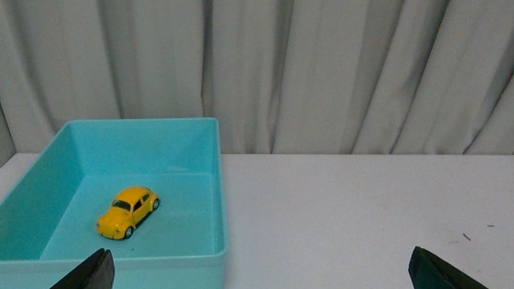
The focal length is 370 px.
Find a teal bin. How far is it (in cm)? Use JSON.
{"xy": [37, 235], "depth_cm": 44.7}
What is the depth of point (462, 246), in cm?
48.5
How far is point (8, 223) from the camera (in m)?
0.391
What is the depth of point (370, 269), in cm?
44.9
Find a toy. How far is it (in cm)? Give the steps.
Location: (132, 206)
Edges: (105, 236), (148, 189)
Size in pixels = √((148 − 105)² + (236 − 189)²) = 64 px
True size ≈ 8.4 cm
Depth = focal length × true size ÷ size in pixels = 370 × 8.4 ÷ 64 = 48.6 cm
